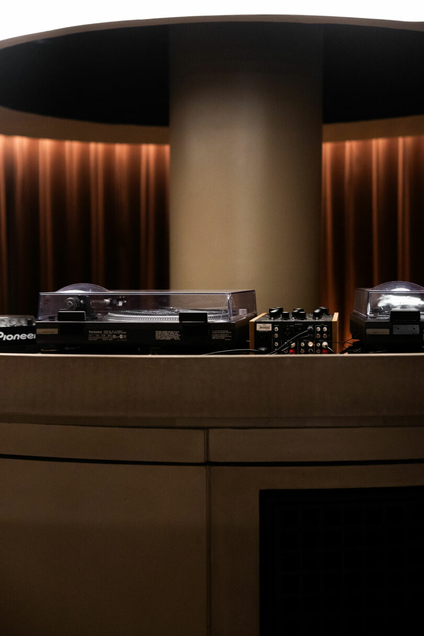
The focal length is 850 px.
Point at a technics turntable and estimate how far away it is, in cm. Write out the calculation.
Location: (143, 319)
Opposite edges: (38, 319), (254, 315)
Span in pixels = √((254 - 38)² + (319 - 315)²) = 216 px
True span ≈ 44.3 cm
Depth = focal length · true span / span in pixels = 850 · 44.3 / 216 = 174.3 cm
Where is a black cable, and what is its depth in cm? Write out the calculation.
Location: (233, 352)
Opposite edges: (200, 354), (261, 351)
Span in pixels = √((261 - 200)² + (354 - 351)²) = 61 px
True span ≈ 12.1 cm
Depth = focal length · true span / span in pixels = 850 · 12.1 / 61 = 168.6 cm
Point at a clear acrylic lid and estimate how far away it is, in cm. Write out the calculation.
Location: (147, 304)
Opposite edges: (40, 302), (255, 306)
Span in pixels = √((255 - 40)² + (306 - 302)²) = 215 px
True span ≈ 45.6 cm
Depth = focal length · true span / span in pixels = 850 · 45.6 / 215 = 180.3 cm
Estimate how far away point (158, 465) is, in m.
1.526
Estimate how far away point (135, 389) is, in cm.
152.5
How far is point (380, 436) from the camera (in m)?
1.514
